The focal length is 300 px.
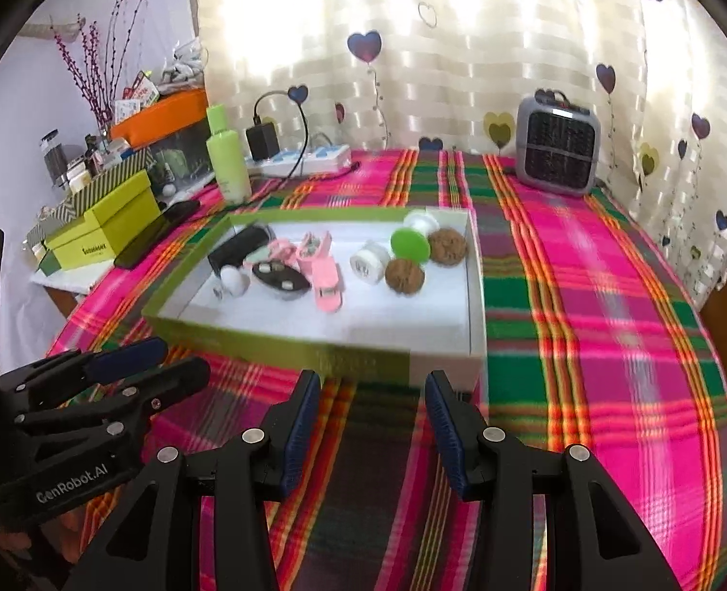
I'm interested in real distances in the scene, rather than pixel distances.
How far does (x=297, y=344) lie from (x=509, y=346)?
12.9 centimetres

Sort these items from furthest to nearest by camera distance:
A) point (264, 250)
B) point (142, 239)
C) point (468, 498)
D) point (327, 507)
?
1. point (142, 239)
2. point (264, 250)
3. point (327, 507)
4. point (468, 498)

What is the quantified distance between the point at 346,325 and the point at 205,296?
0.139 meters

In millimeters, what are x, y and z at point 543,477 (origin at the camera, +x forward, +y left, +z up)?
(59, -49, -50)

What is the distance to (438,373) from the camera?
0.368 feet

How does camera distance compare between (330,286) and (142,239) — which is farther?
(142,239)

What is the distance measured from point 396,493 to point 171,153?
2.251 feet

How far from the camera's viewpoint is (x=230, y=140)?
1.118 ft

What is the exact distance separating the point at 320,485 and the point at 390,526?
1.60 inches

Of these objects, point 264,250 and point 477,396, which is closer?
point 477,396

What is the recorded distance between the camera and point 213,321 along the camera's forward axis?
219 mm

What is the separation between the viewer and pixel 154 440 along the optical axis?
14.4 cm

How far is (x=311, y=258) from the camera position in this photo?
234 millimetres

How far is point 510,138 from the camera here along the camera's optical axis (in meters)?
0.448

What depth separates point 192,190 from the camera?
526 millimetres

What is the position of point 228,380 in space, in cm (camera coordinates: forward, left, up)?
(17.7, 9.0, -5.6)

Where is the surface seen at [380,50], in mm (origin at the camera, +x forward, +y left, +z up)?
(385, -26, 426)

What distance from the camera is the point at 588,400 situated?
0.433ft

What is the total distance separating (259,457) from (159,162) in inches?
27.02

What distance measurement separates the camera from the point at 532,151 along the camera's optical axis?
30.6 cm

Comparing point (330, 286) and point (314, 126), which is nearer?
point (330, 286)

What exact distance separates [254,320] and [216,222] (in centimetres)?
22.4

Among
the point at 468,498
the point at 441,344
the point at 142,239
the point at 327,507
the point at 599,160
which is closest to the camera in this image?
the point at 468,498
